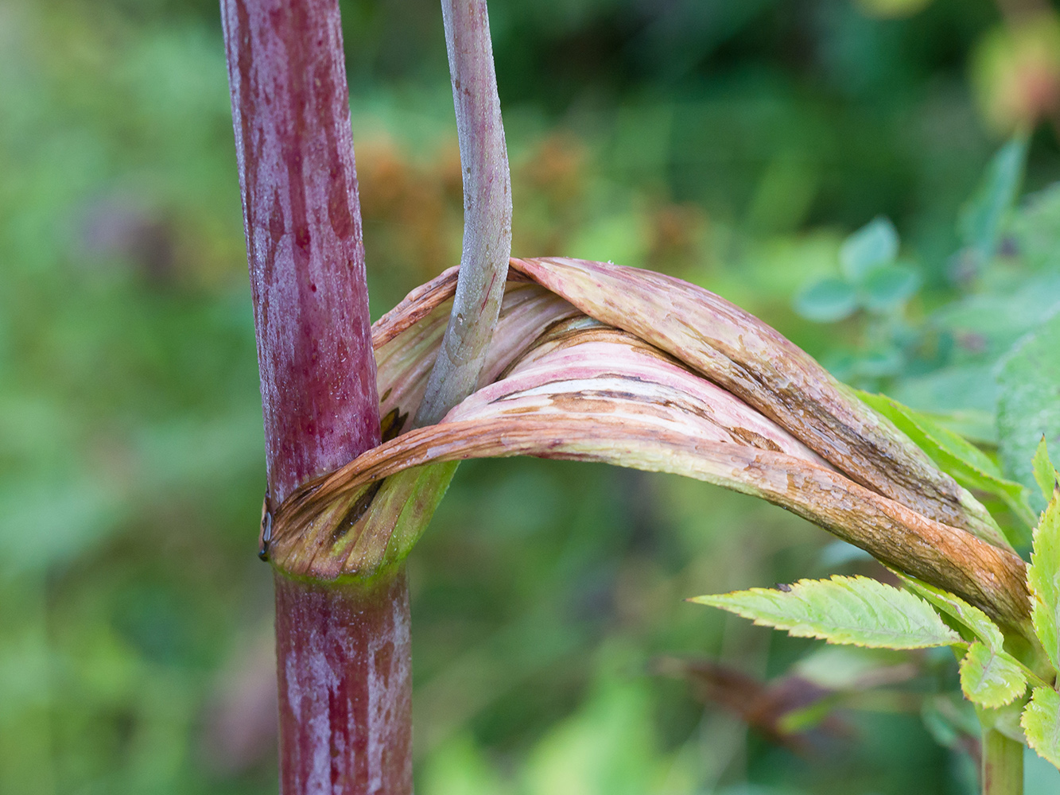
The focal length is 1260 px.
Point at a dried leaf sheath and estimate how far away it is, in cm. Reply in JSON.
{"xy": [599, 424], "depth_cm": 17.8}
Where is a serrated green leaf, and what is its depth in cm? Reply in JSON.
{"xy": [842, 612], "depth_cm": 18.7}
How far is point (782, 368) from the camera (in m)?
0.200
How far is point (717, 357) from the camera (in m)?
0.199
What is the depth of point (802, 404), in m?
0.200
